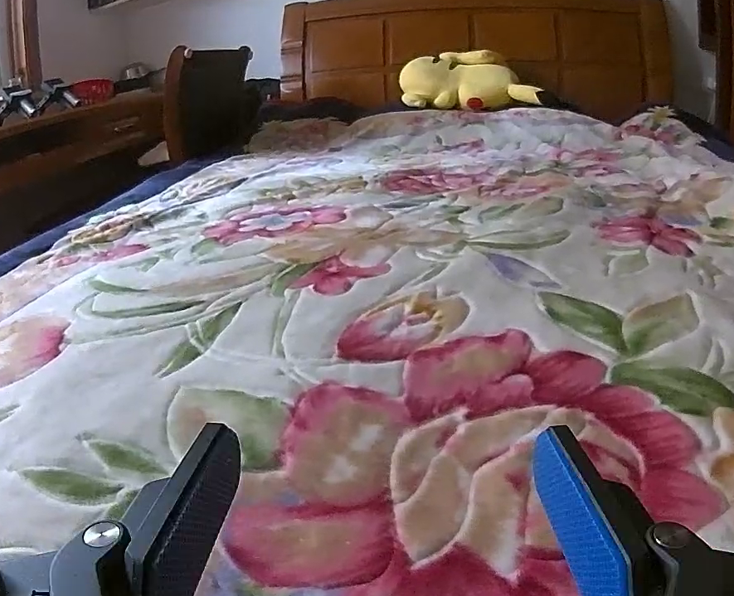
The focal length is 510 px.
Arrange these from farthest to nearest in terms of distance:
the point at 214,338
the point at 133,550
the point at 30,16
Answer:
1. the point at 30,16
2. the point at 214,338
3. the point at 133,550

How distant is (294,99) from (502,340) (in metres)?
1.734

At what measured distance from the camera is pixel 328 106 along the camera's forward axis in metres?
1.607

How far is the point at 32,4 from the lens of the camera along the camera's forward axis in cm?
142.1

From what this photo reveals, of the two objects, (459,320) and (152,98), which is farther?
(152,98)

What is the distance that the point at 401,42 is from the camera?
1644 millimetres

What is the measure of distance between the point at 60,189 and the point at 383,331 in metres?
1.464

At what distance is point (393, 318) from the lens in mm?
279

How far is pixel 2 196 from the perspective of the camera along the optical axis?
3.696 feet

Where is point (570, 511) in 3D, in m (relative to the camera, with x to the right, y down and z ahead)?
(0.040, 0.043, 0.091)

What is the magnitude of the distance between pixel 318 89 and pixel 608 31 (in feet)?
3.508

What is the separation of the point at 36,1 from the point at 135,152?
82.9 cm

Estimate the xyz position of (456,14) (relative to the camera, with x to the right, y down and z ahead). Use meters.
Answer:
(0.306, -0.996, 1.580)

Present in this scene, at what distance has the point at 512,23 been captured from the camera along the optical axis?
5.069ft

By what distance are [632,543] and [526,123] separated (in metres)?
1.295

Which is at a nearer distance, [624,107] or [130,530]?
[130,530]

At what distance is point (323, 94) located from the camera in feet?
5.724

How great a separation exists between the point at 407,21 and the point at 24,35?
4.801 feet

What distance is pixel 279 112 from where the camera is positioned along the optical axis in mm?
1623

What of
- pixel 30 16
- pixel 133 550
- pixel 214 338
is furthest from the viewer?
pixel 30 16

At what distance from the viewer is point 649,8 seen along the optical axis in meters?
1.416

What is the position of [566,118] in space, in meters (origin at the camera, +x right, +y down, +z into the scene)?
(0.521, -0.476, 1.219)

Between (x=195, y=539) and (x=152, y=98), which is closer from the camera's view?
(x=195, y=539)
